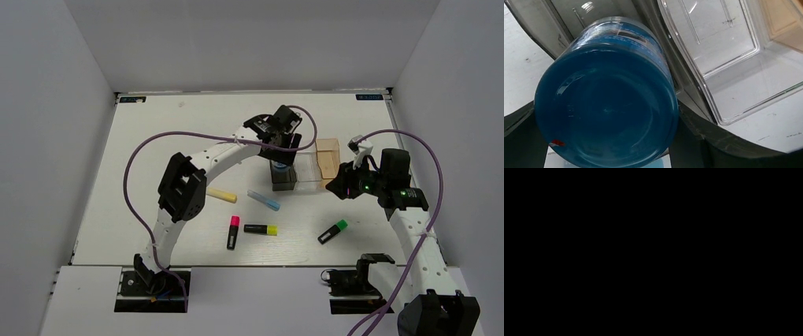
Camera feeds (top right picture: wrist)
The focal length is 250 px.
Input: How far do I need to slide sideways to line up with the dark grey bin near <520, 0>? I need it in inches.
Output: Around 2.2 inches left.
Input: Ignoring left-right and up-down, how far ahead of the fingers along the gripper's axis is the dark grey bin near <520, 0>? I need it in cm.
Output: About 5.2 centimeters along the axis.
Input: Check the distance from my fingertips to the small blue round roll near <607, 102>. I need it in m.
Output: 0.041 meters, roughly.
